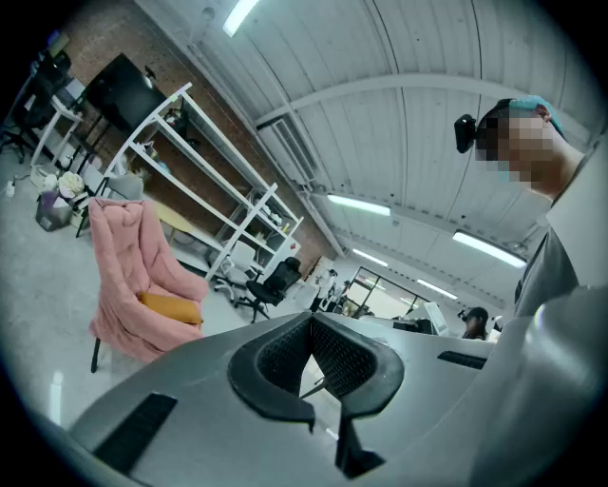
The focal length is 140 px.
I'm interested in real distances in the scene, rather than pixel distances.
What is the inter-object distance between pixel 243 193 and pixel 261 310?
7.140 feet

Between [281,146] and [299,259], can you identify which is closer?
[281,146]

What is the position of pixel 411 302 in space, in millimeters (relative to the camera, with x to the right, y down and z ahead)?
(3784, 2207, 4316)

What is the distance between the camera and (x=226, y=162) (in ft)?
7.05

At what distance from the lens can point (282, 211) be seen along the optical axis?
3041 millimetres

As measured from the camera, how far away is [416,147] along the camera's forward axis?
123.1cm

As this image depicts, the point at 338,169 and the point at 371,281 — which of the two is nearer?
the point at 338,169

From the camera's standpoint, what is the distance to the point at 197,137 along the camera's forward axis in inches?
64.57

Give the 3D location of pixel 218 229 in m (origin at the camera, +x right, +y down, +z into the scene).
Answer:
(-1.715, -0.240, 2.499)

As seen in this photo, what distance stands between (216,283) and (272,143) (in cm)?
265.7

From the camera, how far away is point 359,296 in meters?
5.33

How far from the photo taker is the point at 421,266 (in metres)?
3.10

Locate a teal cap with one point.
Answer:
(531, 103)

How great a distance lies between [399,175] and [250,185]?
260.8 centimetres

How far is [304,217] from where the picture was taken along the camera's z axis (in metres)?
4.03

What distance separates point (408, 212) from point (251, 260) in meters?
2.84

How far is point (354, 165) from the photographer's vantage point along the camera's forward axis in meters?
2.12

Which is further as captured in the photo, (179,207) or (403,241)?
(403,241)
